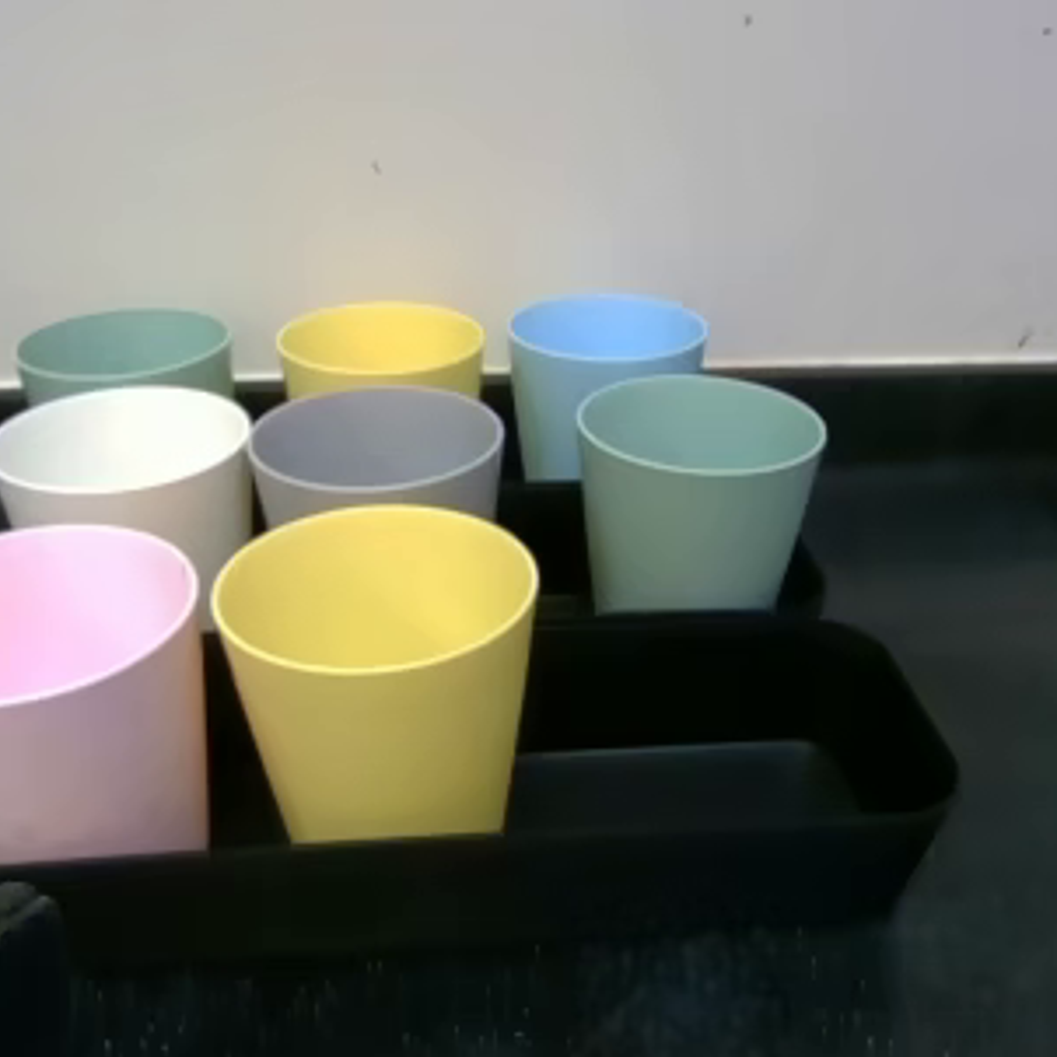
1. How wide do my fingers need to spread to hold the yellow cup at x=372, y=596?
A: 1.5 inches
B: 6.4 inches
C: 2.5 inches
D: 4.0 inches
C
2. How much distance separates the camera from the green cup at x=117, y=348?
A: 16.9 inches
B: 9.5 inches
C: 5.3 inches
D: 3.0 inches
A
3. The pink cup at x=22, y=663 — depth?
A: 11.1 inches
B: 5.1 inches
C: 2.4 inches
A
